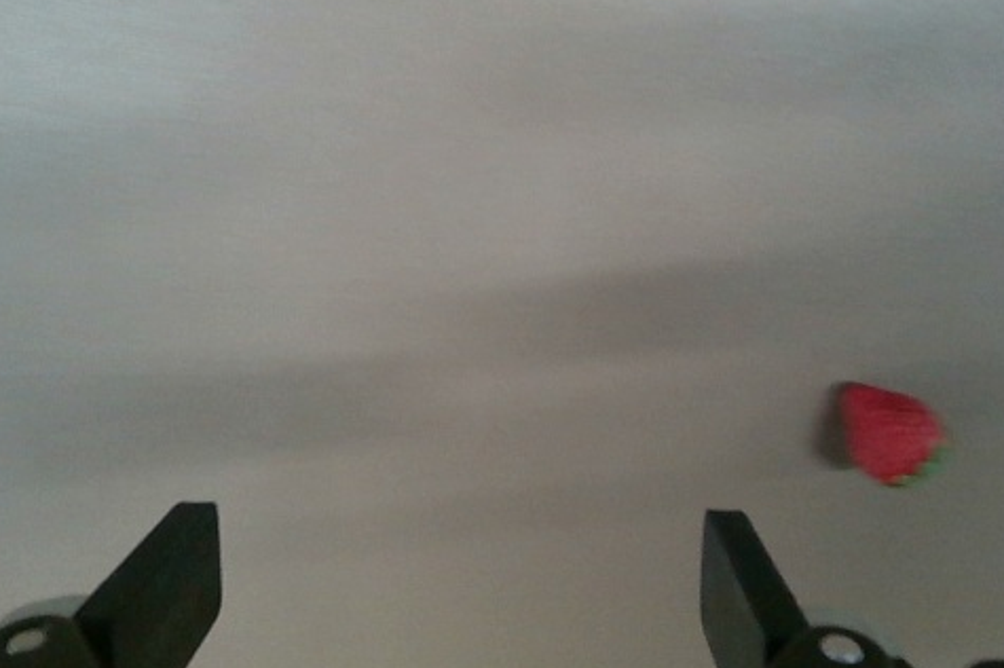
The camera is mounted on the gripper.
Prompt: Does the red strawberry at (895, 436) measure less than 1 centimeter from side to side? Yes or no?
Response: no

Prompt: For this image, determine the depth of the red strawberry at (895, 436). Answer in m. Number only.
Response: 0.273

